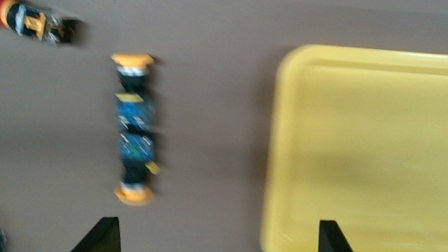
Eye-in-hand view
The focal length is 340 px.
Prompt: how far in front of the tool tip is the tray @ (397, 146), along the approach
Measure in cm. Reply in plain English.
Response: 21.6 cm more.

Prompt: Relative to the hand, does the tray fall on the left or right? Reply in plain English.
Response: right

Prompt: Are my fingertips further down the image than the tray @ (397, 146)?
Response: Yes.

